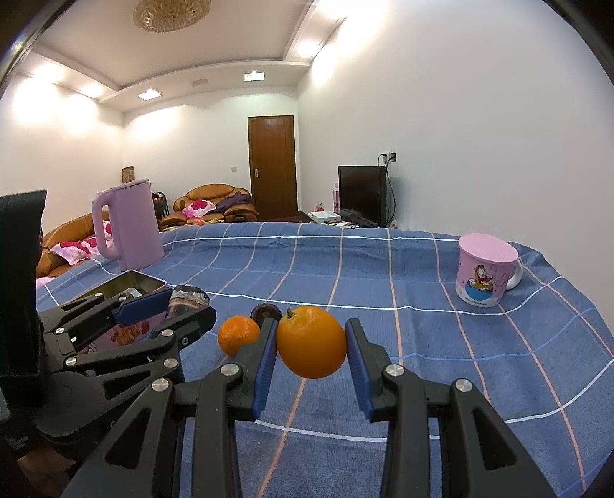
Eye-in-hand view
depth from camera for the surface at (x=163, y=196)
(in m)

~3.59 metres

Give me the range from the camera to the surface at (x=218, y=413). (in m)

~0.05 metres

How far into the scene is the surface at (x=365, y=83), counting from the camera? (in m)

~1.60 metres

